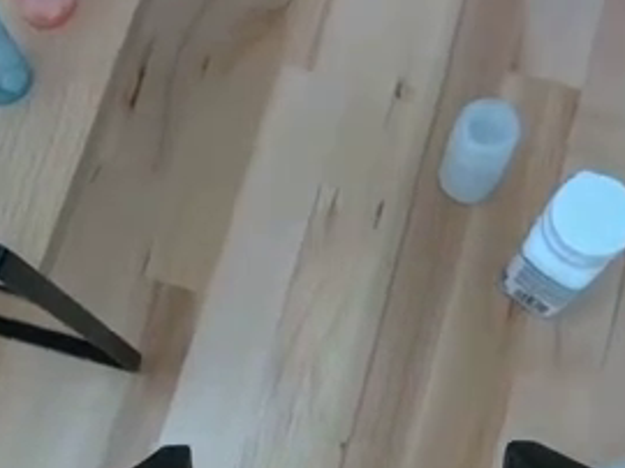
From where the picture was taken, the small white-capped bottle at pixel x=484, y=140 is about 371 millimeters away.
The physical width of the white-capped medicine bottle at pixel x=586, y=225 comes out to 37 millimeters.
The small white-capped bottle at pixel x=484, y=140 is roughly 34 millimeters across.
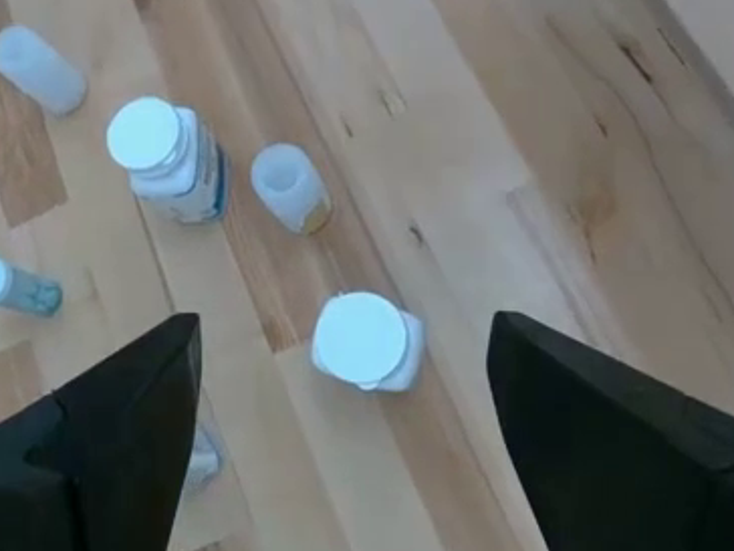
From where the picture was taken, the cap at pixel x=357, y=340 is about 282 millimeters away.
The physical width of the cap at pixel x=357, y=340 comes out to 40 millimeters.
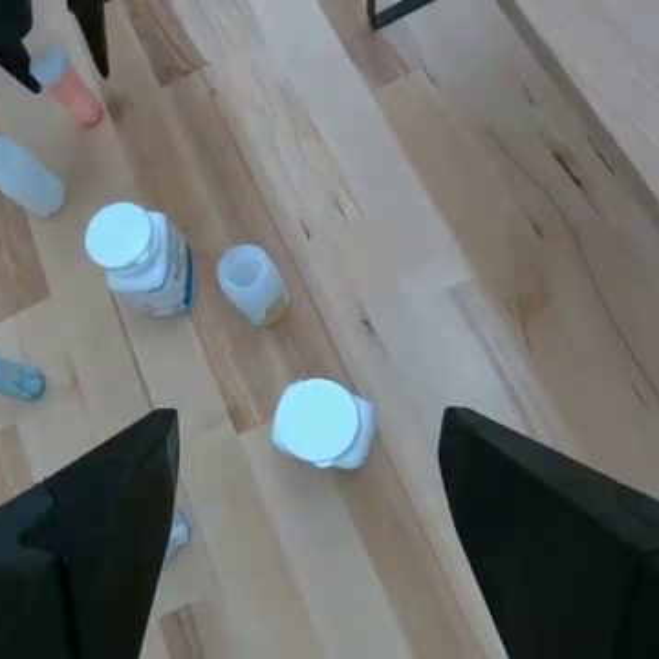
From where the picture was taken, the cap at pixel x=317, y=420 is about 280 millimeters away.
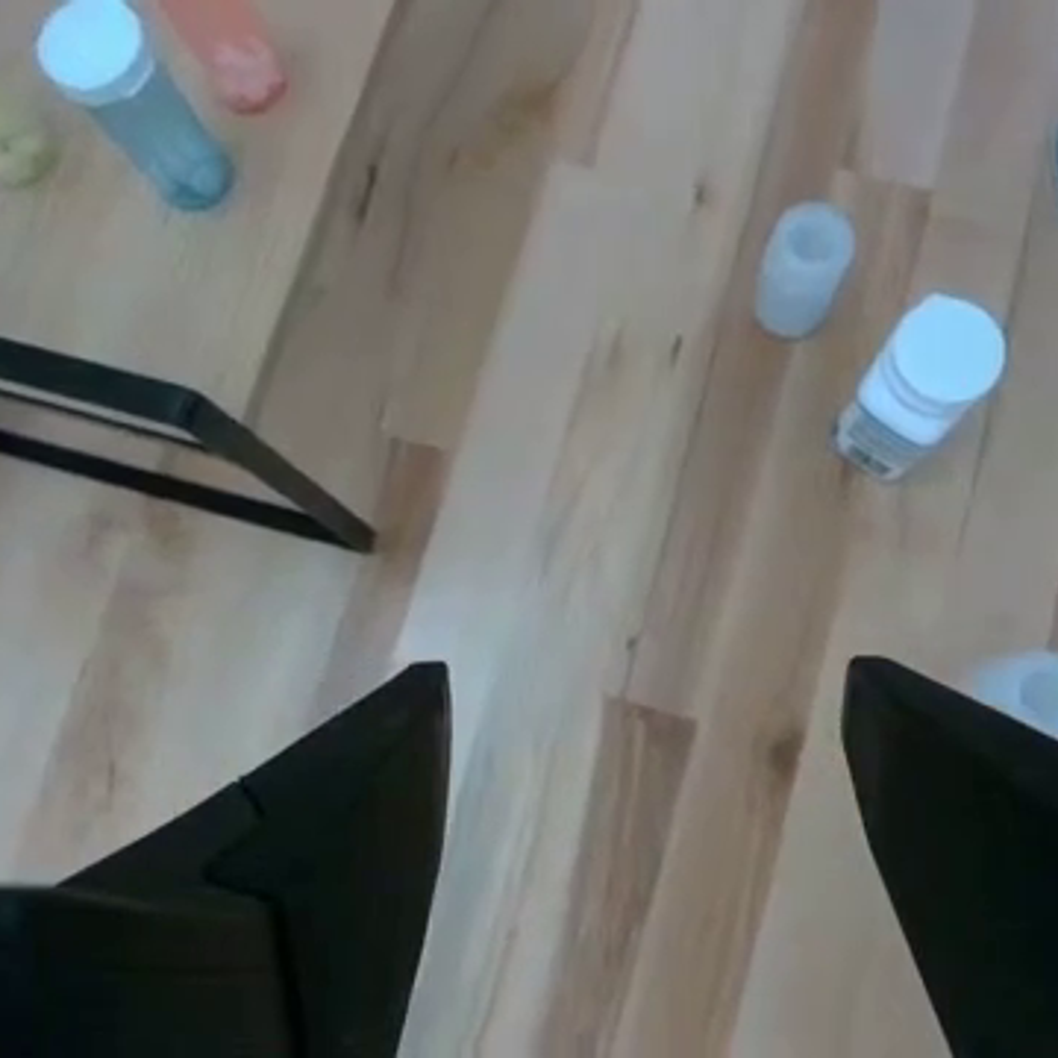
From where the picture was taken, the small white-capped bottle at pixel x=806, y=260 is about 371 millimeters away.
